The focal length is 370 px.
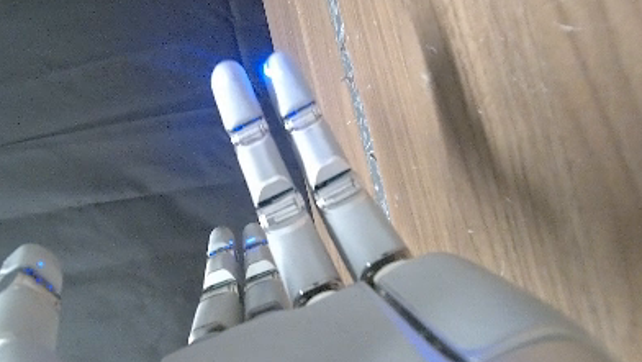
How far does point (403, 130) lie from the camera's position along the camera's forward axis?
23.1 cm

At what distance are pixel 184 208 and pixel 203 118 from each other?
4.86 inches

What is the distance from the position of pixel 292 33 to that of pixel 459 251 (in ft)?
1.033

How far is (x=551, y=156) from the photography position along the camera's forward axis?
0.138m

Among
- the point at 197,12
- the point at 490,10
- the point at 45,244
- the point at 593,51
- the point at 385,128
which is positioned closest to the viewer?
the point at 593,51

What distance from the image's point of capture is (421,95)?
8.10 inches

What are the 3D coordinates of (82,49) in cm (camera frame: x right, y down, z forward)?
(-34.3, -17.5, 49.4)

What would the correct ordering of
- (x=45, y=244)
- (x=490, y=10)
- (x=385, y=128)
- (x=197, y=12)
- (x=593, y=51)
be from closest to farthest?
(x=593, y=51) < (x=490, y=10) < (x=385, y=128) < (x=45, y=244) < (x=197, y=12)

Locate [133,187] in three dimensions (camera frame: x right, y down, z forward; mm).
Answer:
(-261, 7, 472)

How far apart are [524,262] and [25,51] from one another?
623 millimetres

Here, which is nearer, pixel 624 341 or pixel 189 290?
pixel 624 341

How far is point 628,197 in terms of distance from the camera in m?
0.117

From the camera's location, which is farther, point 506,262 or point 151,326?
point 151,326

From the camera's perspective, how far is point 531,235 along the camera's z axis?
15.2 centimetres

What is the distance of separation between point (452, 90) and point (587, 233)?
0.250 feet

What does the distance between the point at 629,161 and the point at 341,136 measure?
9.12 inches

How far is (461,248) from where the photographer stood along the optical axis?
0.642 feet

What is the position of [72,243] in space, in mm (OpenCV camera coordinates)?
(-333, 75, 435)

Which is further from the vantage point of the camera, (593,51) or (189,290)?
(189,290)

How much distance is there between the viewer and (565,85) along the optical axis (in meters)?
0.130

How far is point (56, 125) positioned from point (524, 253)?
1.807 ft

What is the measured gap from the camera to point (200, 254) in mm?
476

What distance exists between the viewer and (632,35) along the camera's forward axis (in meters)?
0.111
